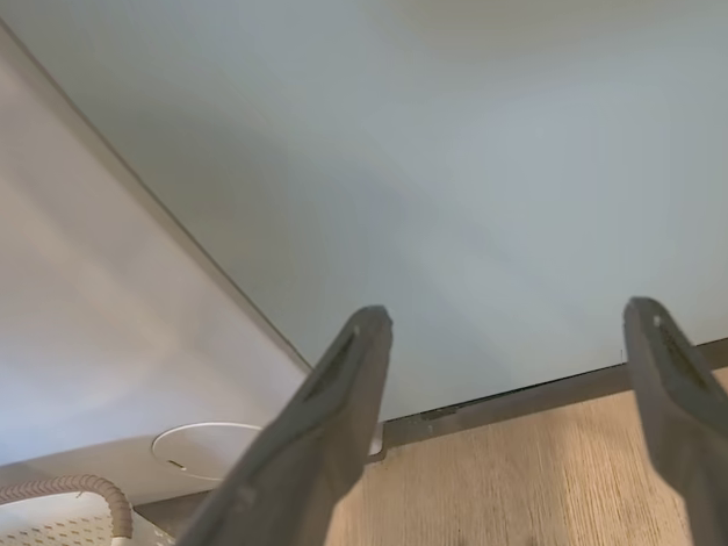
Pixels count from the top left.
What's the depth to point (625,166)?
0.273 m.
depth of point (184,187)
0.300 m.
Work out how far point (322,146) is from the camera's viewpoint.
0.276 m.
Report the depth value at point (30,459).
0.520 m.
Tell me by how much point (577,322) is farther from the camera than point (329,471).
0.288 m.
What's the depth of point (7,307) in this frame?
0.373 m.
